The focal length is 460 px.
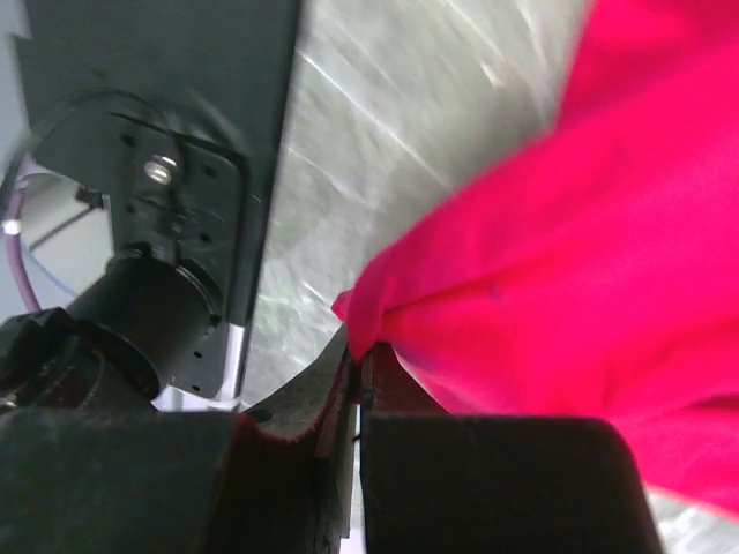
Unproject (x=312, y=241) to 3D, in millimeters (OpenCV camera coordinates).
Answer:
(-34, -17, 235)

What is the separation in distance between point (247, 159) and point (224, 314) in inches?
4.21

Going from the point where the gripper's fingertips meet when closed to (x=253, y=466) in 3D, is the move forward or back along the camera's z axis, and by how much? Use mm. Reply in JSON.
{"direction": "back", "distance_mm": 112}

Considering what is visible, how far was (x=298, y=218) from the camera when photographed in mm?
228

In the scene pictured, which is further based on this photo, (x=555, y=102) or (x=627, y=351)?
(x=627, y=351)

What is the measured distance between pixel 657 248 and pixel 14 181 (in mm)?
326

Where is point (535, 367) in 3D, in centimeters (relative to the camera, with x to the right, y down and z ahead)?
(7.9, 4.7, 23.0)

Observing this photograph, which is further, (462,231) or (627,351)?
(627,351)

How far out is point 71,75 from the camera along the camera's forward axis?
0.20 metres

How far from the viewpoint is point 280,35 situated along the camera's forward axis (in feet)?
0.58

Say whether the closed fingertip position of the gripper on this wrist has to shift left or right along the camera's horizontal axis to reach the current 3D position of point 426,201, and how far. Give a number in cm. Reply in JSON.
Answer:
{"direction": "right", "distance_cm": 2.7}

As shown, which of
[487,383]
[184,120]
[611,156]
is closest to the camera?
[611,156]

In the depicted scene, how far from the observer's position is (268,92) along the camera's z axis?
0.19m

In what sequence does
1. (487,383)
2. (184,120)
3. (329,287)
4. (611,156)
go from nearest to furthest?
(611,156) < (184,120) < (487,383) < (329,287)

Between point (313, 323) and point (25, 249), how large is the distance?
0.19 metres

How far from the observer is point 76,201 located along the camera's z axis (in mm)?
248

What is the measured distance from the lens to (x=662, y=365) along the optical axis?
0.22 meters

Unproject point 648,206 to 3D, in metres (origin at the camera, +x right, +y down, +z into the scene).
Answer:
(0.105, -0.027, 0.176)

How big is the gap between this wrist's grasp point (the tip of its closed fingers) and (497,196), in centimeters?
8.0

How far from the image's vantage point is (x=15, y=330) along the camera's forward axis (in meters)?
0.16

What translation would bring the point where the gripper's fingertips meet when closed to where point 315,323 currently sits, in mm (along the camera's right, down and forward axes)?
(-32, 11, 122)

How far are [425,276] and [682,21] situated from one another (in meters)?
0.12

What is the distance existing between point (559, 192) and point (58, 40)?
222mm

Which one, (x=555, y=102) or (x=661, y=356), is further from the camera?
(x=661, y=356)

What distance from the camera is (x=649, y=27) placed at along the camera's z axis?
0.485 feet

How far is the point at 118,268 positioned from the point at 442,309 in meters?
0.17

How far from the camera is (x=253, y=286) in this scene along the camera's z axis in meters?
0.26
